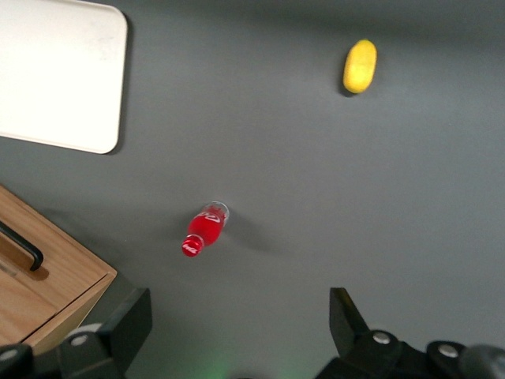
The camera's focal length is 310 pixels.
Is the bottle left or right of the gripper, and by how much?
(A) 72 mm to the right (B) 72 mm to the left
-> B
